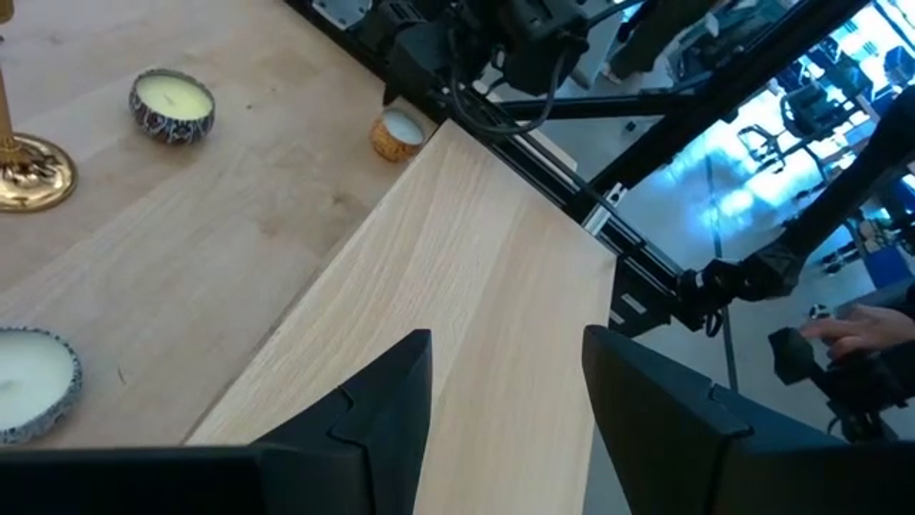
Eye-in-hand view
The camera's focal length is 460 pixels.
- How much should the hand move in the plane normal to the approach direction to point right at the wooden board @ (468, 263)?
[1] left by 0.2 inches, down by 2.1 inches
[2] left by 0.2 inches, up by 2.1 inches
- 1
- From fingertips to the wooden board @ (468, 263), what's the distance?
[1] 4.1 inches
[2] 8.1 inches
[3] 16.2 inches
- 2
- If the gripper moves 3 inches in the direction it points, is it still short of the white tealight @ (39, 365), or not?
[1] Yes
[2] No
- 1
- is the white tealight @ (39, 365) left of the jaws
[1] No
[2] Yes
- 2
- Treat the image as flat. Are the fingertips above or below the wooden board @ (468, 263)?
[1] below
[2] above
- 1
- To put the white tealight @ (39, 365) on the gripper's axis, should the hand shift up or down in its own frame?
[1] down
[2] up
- 1
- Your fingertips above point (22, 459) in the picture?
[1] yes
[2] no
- 1
